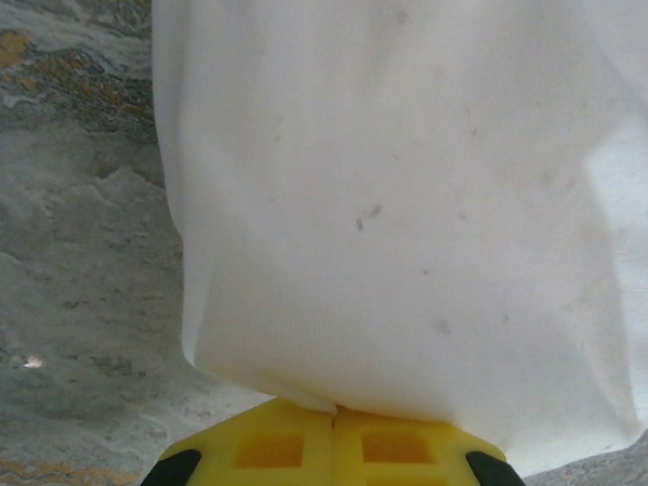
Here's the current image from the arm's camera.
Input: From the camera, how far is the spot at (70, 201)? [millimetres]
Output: ~77 mm.
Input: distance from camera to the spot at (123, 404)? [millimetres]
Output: ~92 mm.
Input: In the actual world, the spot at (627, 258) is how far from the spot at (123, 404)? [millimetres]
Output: ~131 mm.
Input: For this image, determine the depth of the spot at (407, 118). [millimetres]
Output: ~87 mm.
